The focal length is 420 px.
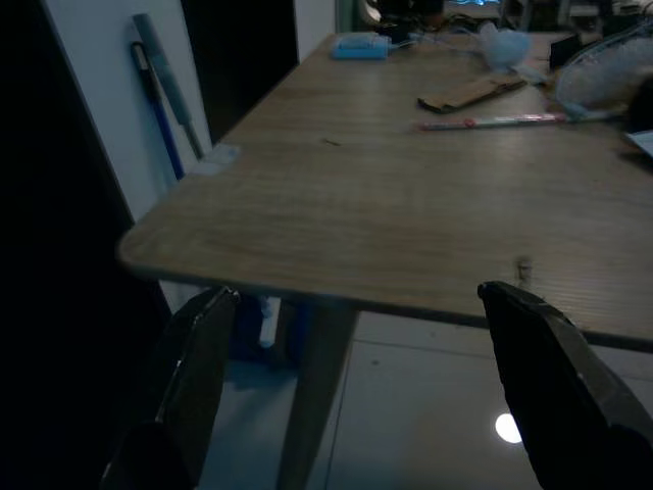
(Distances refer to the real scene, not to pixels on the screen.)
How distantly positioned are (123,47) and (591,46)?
71.6cm

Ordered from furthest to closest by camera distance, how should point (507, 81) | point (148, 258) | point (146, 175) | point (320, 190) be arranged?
1. point (146, 175)
2. point (507, 81)
3. point (320, 190)
4. point (148, 258)

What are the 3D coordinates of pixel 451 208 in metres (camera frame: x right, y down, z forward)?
(0.085, -0.023, 0.297)

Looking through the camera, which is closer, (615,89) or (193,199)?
(193,199)

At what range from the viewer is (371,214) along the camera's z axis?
0.968 ft

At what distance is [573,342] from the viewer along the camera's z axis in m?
0.08

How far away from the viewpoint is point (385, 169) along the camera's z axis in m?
0.35

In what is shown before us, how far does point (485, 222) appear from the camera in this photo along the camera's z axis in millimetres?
281

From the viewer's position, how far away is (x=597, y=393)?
2.68 inches

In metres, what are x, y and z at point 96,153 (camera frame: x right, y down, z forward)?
(-0.367, -0.137, 0.654)

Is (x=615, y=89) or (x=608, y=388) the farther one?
(x=615, y=89)

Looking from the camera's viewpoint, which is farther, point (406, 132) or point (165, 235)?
point (406, 132)

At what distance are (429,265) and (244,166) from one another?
0.655 ft

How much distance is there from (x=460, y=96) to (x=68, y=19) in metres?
0.56

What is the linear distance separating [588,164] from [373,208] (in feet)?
0.61

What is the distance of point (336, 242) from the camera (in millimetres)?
268

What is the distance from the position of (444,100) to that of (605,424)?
0.45 meters

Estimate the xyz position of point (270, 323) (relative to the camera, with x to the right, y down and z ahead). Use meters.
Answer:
(-0.147, 0.200, 1.029)

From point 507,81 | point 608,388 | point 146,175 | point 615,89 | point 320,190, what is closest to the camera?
point 608,388

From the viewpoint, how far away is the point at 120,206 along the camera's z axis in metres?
0.72

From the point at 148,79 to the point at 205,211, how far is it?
0.58 meters

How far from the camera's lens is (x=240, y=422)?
0.94 meters

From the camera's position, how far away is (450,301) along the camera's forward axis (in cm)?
21.7
